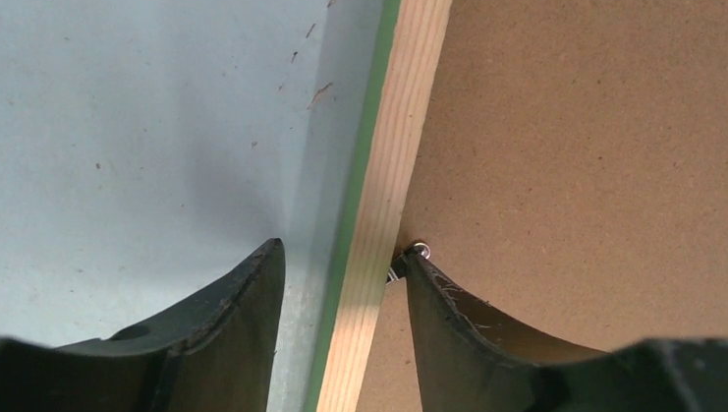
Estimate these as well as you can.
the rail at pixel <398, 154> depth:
0.139 metres.
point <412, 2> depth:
0.129 metres.
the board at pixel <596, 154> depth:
0.165 metres.
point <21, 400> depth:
0.034 metres.
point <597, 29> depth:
0.151 metres.
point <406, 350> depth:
0.172 metres.
